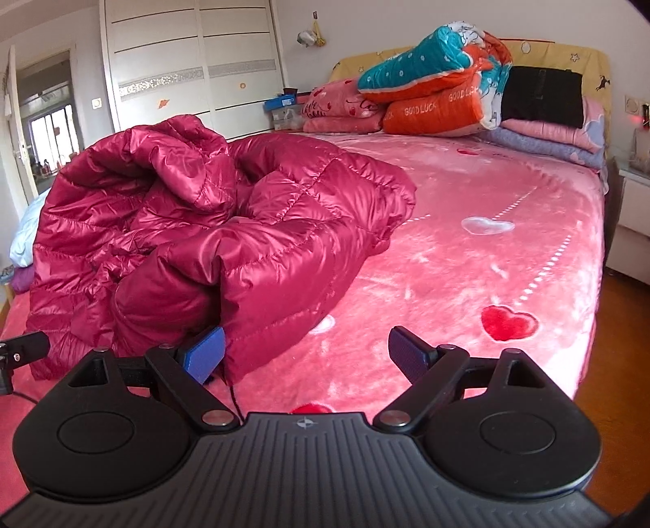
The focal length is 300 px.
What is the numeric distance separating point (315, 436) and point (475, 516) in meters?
0.04

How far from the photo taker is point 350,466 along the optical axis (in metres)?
0.05

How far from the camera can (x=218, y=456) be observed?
47mm

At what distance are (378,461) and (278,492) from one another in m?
0.02

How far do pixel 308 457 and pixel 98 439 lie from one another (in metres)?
0.04

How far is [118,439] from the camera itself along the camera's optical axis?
0.145 feet

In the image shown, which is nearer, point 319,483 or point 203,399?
point 319,483

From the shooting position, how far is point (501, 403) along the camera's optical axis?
0.06m

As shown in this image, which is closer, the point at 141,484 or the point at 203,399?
the point at 141,484

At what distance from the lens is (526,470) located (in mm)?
38

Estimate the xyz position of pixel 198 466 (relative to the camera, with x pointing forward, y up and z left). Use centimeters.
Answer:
(4.3, -3.5, 2.4)

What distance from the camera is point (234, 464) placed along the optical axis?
0.150ft

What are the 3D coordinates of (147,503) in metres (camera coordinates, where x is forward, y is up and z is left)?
(0.032, -0.037, 0.029)

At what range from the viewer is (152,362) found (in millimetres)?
79

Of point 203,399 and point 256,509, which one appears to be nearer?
point 256,509

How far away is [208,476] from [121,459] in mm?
18

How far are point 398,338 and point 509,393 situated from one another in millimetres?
62

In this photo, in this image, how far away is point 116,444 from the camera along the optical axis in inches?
1.68

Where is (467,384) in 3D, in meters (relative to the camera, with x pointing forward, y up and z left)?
(0.087, -0.035, -0.045)

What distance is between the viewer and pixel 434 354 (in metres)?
0.10
